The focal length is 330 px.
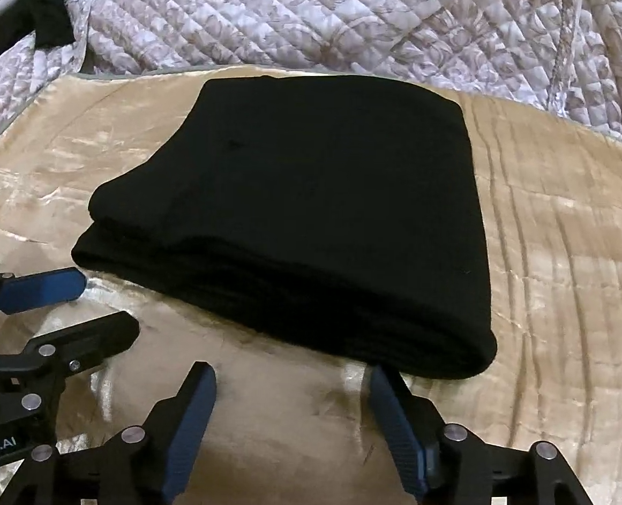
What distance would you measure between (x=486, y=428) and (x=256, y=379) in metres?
0.090

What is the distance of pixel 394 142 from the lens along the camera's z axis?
6.87 inches

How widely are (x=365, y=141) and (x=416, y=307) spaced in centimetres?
11.0

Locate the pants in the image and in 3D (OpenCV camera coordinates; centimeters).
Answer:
(309,216), at (0.0, -1.5, 14.1)

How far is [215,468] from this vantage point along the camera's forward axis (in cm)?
9.1

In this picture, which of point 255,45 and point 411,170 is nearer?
point 411,170

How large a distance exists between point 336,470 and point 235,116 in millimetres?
206

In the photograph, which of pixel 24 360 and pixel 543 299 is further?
pixel 543 299

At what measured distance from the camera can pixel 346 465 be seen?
0.091 meters

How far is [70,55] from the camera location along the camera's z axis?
420 millimetres

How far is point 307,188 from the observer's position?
0.511 feet

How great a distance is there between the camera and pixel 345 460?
0.092 m

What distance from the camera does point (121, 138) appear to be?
0.293 meters

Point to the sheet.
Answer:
(588, 302)

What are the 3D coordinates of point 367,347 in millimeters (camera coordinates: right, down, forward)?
(21, 34, 114)

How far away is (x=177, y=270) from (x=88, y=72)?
1.918 feet

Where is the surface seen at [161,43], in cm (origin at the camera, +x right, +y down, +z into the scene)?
(-22.6, -34.0, 40.7)

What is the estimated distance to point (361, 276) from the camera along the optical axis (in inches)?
4.25

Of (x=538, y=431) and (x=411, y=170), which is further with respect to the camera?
(x=411, y=170)
